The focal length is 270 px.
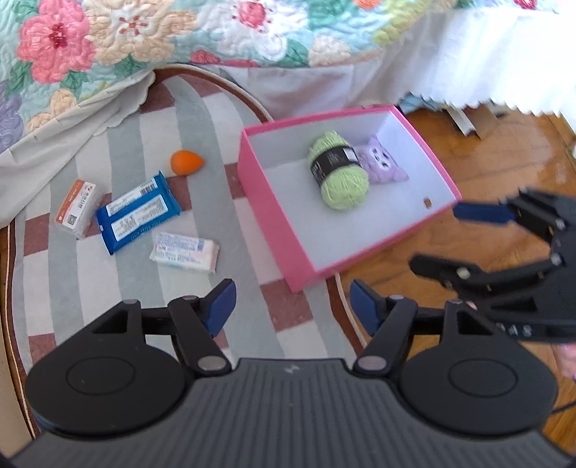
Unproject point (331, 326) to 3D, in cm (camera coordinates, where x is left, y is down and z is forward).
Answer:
(-5.8, 12.6, 35.6)

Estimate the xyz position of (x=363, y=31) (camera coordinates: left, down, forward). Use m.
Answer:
(-0.105, -0.278, 0.289)

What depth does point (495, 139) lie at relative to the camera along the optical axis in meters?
0.660

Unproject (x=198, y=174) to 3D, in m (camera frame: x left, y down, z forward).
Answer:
(0.142, -0.094, 0.411)

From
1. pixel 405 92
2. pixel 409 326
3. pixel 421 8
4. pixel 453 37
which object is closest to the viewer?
pixel 409 326

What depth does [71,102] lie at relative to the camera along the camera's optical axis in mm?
287

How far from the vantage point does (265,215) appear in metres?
0.344

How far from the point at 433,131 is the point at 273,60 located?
0.469 metres

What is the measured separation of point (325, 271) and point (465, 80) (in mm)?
445

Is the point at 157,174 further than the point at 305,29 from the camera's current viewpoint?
Yes

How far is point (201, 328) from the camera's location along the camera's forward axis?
3.08 inches

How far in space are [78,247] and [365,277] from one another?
1.454 feet

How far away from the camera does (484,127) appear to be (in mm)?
592

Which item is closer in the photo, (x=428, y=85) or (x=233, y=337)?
(x=233, y=337)

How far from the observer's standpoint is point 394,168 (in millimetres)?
446

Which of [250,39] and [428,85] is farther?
[428,85]

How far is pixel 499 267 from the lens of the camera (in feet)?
1.502

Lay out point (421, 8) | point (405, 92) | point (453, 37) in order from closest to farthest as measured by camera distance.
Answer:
point (421, 8) → point (453, 37) → point (405, 92)

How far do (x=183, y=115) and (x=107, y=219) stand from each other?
21.6cm

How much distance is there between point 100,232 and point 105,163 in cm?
12.5

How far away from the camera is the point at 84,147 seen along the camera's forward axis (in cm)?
35.8

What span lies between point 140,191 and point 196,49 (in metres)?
0.218

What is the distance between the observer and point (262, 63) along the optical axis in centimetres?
32.6
